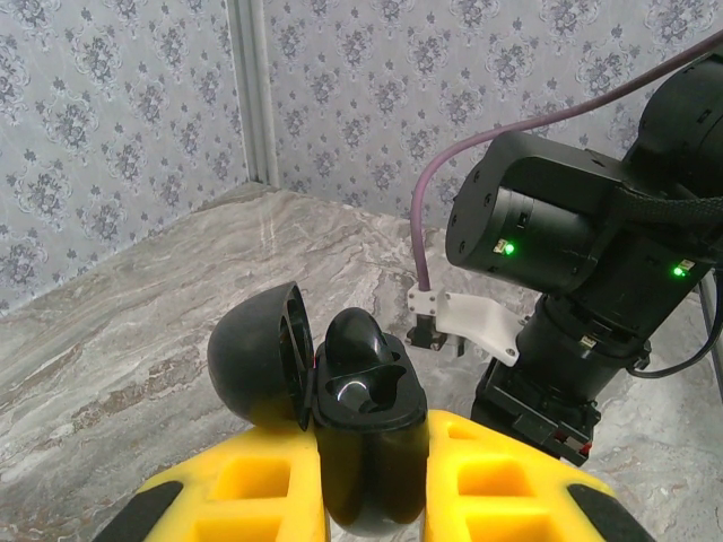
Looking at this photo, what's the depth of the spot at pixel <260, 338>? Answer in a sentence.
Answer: Along the camera's viewing axis, the spot at pixel <260, 338> is 7.4 cm out.
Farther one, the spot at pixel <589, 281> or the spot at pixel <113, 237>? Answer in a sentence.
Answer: Of the spot at pixel <589, 281> and the spot at pixel <113, 237>, the more distant from the viewpoint is the spot at pixel <113, 237>.
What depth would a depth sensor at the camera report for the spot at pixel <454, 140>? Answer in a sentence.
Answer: The spot at pixel <454, 140> has a depth from the camera of 67.0 cm.
